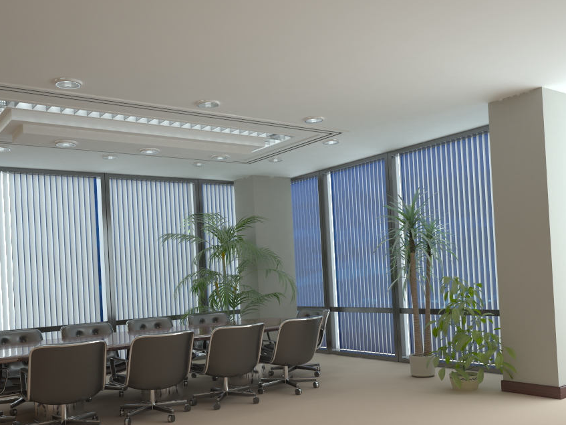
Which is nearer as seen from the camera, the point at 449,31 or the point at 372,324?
the point at 449,31

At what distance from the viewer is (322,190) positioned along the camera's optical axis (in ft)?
32.2

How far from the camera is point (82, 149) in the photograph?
7.42m

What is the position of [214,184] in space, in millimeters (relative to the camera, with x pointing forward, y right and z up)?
(10334, -1197, 480)

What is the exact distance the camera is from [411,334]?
27.5 feet

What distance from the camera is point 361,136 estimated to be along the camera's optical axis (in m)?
7.63

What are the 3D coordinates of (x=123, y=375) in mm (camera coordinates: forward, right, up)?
(5770, -1595, -1624)

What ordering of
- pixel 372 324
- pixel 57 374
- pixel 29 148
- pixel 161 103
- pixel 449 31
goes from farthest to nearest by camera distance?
1. pixel 372 324
2. pixel 29 148
3. pixel 161 103
4. pixel 57 374
5. pixel 449 31

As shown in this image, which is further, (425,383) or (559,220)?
(425,383)

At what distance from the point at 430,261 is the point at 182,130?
318 centimetres

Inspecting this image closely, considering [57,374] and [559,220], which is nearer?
[57,374]

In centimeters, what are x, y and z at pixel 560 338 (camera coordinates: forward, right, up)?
(570, 273, -124)

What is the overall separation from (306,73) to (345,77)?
1.22 feet

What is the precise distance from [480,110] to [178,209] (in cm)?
521

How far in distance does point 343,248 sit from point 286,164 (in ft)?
5.47

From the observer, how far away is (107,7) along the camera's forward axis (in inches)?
148

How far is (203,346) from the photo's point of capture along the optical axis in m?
7.64

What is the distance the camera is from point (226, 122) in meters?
6.51

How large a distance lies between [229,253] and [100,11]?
643 cm

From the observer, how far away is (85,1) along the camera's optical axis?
12.0 feet

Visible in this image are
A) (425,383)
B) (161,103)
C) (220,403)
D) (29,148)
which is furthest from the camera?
(29,148)

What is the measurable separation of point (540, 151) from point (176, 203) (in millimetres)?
5891

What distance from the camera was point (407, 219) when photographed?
23.7ft
